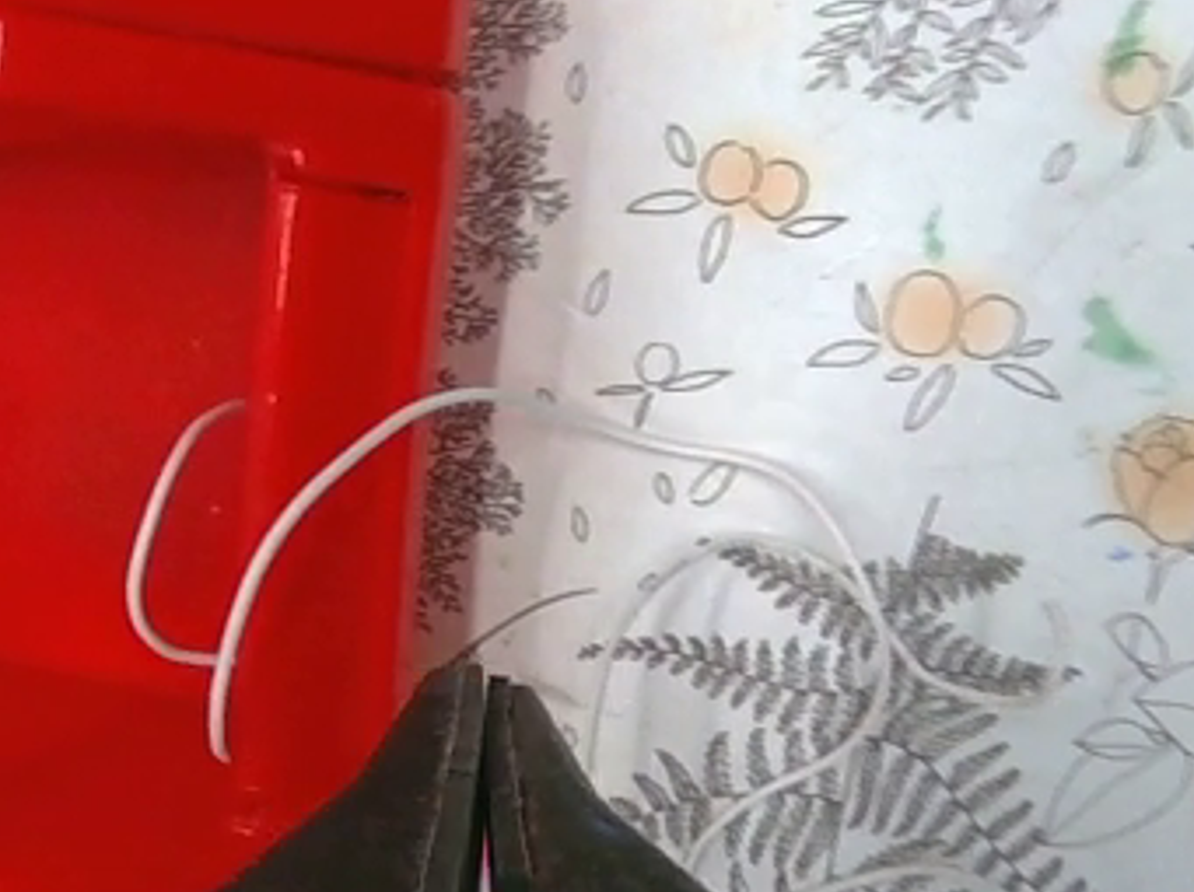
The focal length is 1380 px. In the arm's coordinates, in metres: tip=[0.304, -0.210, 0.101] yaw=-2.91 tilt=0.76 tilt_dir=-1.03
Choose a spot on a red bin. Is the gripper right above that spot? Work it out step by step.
Red bin: pixel (1, 358)
Going straight down, the gripper lands at: (633, 575)
Gap right in the image ~ -0.118 m
Gap up in the image ~ 0.035 m
Image right, in the arm's axes = (cos(yaw), sin(yaw)) = (cos(-2.91), sin(-2.91)) = (-0.973, -0.230)
Image up, in the arm's axes = (-sin(yaw), cos(yaw)) = (0.230, -0.973)
Move = gap right * image right + gap up * image up = -0.118 * (-0.973, -0.230) + 0.035 * (0.230, -0.973) = (0.123, -0.007) m
Goal = tip + move = (0.304, -0.210) + (0.123, -0.007) = (0.427, -0.217) m
Distance to move = sqrt(0.123**2 + (-0.007)**2) = 0.123 m
Lined up (within 0.02 m)? 0.123 >= 0.02, so no
